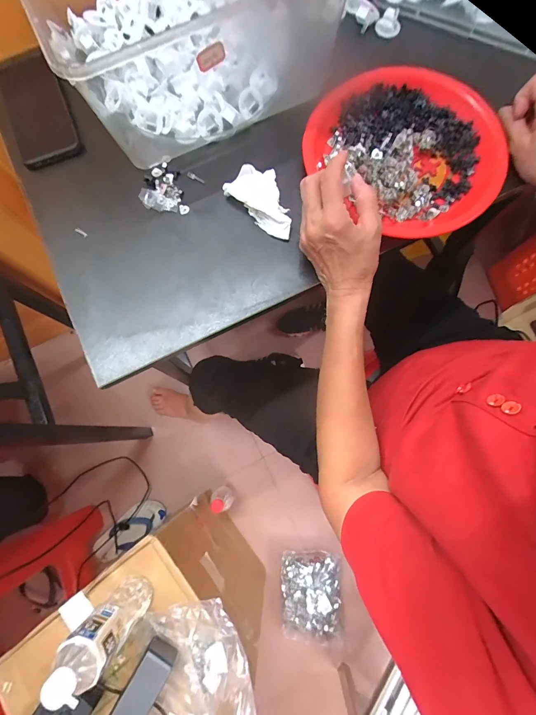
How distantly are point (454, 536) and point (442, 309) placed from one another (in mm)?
414

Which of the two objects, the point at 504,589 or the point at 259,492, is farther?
the point at 259,492

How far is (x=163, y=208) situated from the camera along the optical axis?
0.402m

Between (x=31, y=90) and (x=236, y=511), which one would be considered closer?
(x=31, y=90)

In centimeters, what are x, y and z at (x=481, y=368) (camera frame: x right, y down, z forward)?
(21.9, 1.1, 33.7)

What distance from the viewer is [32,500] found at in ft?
2.701

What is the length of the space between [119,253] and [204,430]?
31.09 inches

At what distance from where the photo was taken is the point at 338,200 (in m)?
0.309

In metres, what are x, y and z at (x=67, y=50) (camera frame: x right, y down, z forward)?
(-0.259, -0.394, 0.422)

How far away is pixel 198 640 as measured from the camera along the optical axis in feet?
1.793

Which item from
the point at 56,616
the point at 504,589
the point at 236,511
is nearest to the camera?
the point at 504,589

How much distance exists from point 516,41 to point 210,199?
461 mm

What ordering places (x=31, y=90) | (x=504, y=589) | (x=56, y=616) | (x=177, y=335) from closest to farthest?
(x=504, y=589) → (x=177, y=335) → (x=31, y=90) → (x=56, y=616)

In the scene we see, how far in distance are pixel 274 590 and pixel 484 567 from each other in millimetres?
937

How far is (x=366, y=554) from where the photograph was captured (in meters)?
0.263

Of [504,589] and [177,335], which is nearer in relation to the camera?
[504,589]

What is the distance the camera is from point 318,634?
2.951 ft

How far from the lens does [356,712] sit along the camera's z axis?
0.777 m

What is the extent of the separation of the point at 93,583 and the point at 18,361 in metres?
0.423

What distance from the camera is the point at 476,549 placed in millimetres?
191

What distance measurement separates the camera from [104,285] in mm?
383

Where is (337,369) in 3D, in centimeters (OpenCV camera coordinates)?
(7.5, 1.3, 35.0)

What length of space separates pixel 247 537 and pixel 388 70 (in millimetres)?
1086
